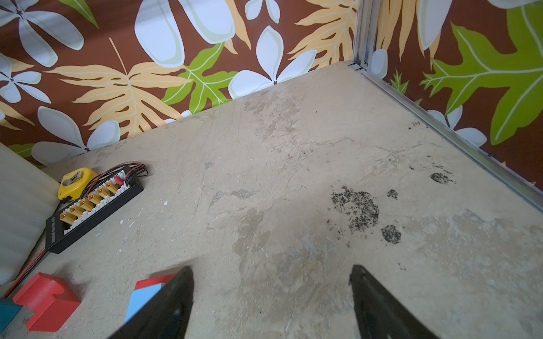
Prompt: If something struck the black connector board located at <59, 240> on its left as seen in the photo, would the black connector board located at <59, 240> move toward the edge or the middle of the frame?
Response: the middle

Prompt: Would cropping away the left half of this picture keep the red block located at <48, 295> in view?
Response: no

